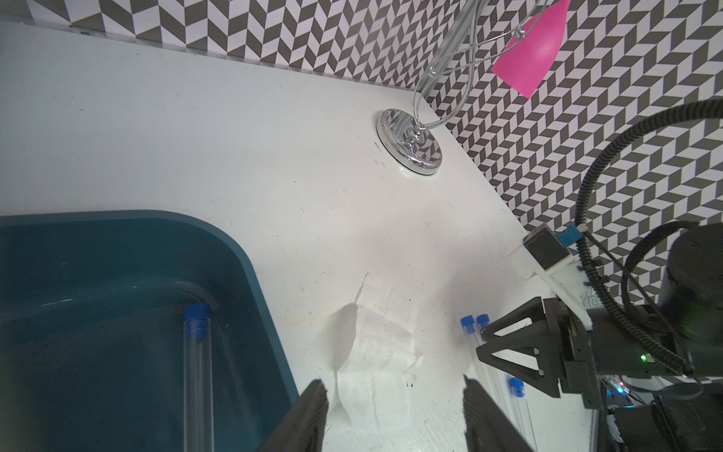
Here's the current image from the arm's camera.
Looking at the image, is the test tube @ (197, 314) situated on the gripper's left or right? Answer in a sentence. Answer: Aligning the TCP with the test tube @ (197, 314) requires a shift to the left.
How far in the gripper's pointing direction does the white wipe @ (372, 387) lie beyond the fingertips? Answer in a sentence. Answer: The fingertips would draw level with the white wipe after a forward move of 3.5 inches.
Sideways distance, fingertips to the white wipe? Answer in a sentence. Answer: The left/right displacement of the white wipe relative to the tool tip is 0.3 inches left.
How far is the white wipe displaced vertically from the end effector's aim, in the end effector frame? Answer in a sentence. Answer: Seen from the wrist camera, the white wipe sits off the gripper axis vertically, at 5.2 inches down.
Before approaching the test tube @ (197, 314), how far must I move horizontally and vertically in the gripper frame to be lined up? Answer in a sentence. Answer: In the gripper's frame, pointing the fingers straight at the test tube @ (197, 314) calls for a shift of 5.3 inches left and 1.5 inches down.
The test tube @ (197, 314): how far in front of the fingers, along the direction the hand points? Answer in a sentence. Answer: Moving straight along its axis, the tool tip reaches the level of the test tube @ (197, 314) after 3.1 inches.
